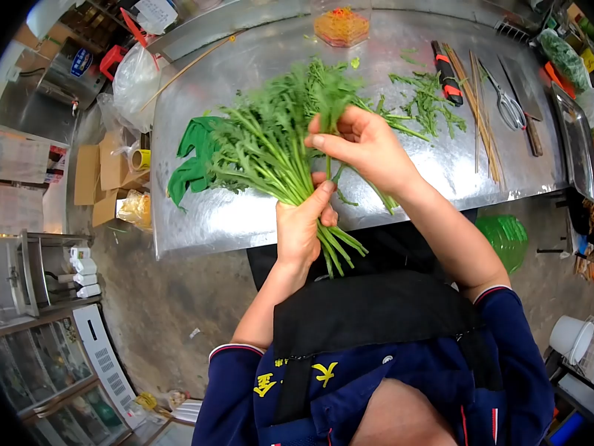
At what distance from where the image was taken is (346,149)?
19.9 centimetres

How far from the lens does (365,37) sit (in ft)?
1.342

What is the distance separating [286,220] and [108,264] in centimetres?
202.4

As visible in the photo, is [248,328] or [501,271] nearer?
[501,271]

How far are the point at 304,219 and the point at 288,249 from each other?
0.040m

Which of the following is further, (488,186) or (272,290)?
(488,186)

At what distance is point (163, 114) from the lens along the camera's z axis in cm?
49.9

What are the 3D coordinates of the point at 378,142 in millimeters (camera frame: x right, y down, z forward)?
(75, -75, 194)

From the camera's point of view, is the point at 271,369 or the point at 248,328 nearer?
the point at 271,369

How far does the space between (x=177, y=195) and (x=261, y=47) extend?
1.378 feet

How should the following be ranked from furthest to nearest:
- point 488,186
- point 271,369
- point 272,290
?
point 488,186, point 272,290, point 271,369

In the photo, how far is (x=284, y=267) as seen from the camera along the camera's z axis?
27.9cm

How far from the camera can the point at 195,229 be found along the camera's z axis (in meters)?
0.457

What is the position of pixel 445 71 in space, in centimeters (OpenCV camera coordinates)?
(34.4, -35.9, 36.3)

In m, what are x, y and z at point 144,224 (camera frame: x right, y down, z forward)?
(-0.577, 0.006, 0.726)

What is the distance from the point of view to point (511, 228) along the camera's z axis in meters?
0.741

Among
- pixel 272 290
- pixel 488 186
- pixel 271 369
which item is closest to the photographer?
pixel 271 369

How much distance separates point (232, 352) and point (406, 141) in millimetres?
465

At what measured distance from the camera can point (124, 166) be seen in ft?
3.531

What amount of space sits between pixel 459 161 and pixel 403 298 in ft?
1.078

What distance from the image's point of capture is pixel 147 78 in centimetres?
48.9

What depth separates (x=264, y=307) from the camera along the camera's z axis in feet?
0.991

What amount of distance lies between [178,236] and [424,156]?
54.3cm
